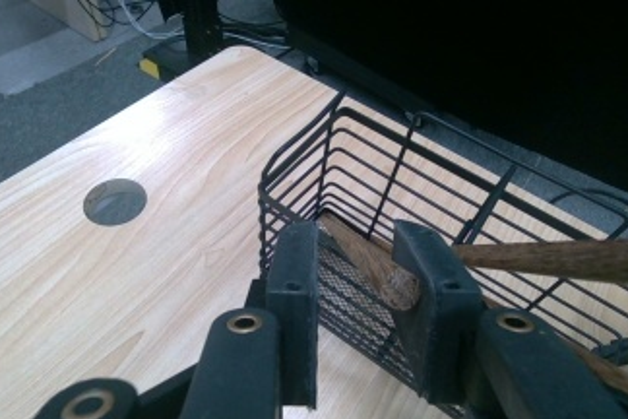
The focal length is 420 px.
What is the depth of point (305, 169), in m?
0.389
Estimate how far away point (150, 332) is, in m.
0.287
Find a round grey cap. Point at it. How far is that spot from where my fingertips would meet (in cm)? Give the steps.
Where the fingertips would meet: pixel (348, 260), depth ≈ 11.4 cm
Round grey cap: pixel (113, 200), depth ≈ 34.7 cm
Forward = object depth - fingertip depth = 34.7 - 11.4 = 23.3 cm
Right of the fingertips ≈ -17.5 cm
Down from the fingertips ≈ -3.4 cm
Straight-line distance = sqrt(forward^2 + right^2 + down^2) = sqrt(23.3^2 + (-17.5)^2 + (-3.4)^2) = 29.3 cm
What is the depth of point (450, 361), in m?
0.079
